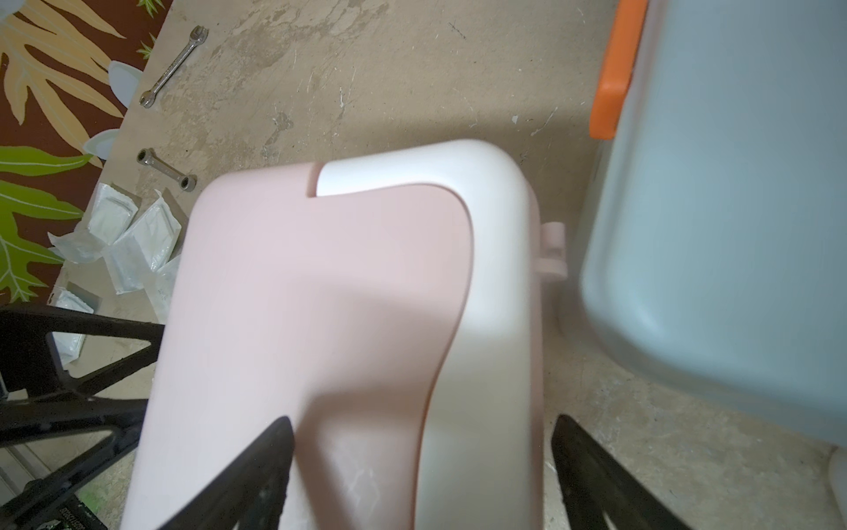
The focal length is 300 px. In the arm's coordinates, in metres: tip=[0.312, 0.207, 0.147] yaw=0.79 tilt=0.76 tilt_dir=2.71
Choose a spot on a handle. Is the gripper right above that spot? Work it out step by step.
Handle: at (485, 274)
Going straight down, the gripper lands at: (422, 433)
Error right in the image ≈ 0.024 m
Error up in the image ≈ 0.044 m
Image right, in the arm's axes = (cos(yaw), sin(yaw)) = (cos(0.79), sin(0.79)) = (0.704, 0.710)
Image up, in the arm's axes = (-sin(yaw), cos(yaw)) = (-0.710, 0.704)
Move = error right × image right + error up × image up = 0.024 × (0.704, 0.710) + 0.044 × (-0.710, 0.704) = (-0.014, 0.048) m
Target = tip + move = (0.312, 0.207) + (-0.014, 0.048) = (0.298, 0.255) m
Distance to move = √((-0.014)² + 0.048²) = 0.050 m
Lined up (within 0.02 m)? 0.050 ≥ 0.02, so no
